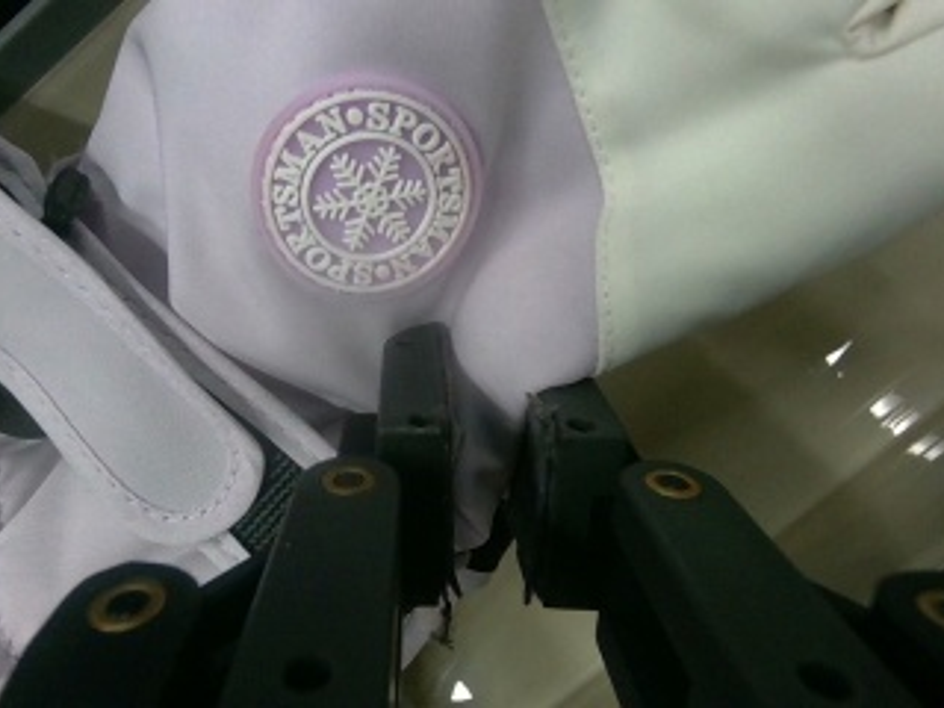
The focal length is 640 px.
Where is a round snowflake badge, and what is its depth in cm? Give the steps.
Position in the image: (370, 190)
Opposite edges: (264, 187), (473, 187)
Size in the image = 473 - 264 = 209 px
Actual size ~ 2.6 cm
Depth = focal length * actual size / size in the image = 640 * 2.6 / 209 = 8.0 cm
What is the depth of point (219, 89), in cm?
7.8
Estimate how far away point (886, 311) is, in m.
0.148
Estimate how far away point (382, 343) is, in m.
0.089
